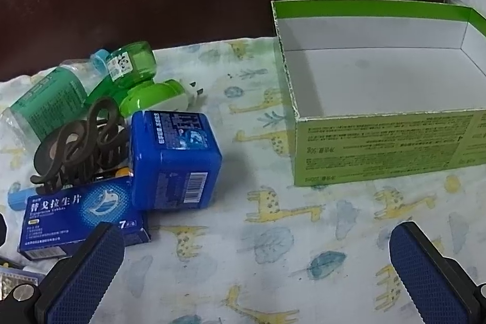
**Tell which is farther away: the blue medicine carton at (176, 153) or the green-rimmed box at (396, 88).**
the green-rimmed box

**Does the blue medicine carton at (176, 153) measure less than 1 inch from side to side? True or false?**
false

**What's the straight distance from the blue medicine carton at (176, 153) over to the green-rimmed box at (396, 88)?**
244 millimeters

